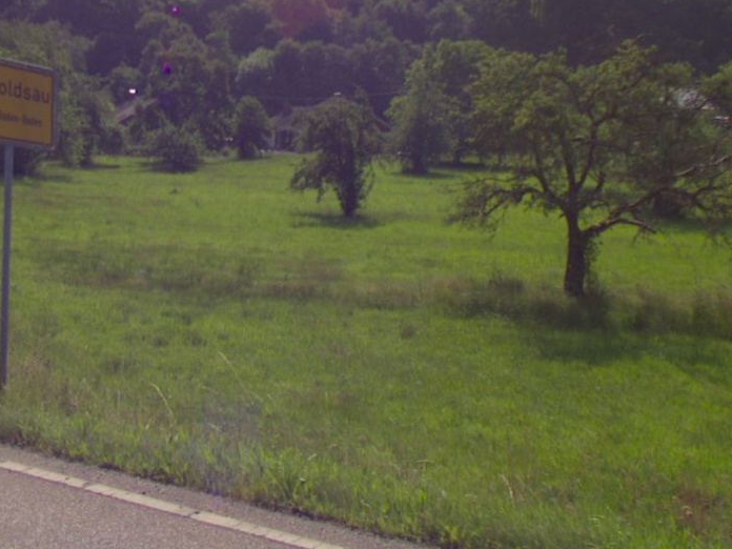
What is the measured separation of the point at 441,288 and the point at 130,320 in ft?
30.6

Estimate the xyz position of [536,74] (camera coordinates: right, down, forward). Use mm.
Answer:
(4182, -4932, 27570)

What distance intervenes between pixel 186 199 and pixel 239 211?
9.81 meters

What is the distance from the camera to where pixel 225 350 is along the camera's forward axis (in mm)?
21123

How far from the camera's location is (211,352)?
68.7 ft

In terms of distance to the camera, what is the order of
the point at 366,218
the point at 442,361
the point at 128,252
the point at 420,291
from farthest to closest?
the point at 366,218 > the point at 128,252 > the point at 420,291 > the point at 442,361

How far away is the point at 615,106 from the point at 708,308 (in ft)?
17.8

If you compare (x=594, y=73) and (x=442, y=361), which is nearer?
(x=442, y=361)

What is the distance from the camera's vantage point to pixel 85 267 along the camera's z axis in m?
31.6

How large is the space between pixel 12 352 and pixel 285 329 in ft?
21.9

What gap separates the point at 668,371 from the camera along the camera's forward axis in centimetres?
2155

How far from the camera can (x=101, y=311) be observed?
972 inches

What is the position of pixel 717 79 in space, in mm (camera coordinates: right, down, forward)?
(16481, -9254, 54387)

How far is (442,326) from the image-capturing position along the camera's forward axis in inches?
993

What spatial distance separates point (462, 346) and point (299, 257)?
13.5m

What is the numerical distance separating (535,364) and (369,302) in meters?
6.95

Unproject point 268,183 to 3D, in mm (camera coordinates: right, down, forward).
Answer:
(-7233, -6479, 78054)

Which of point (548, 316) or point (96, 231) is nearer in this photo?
point (548, 316)

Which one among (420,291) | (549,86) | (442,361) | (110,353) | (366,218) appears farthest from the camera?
(366,218)

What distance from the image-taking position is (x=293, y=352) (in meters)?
21.1

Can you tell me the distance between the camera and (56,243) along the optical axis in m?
37.4

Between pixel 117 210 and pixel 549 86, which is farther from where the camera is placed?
pixel 117 210

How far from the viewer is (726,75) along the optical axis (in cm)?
5432
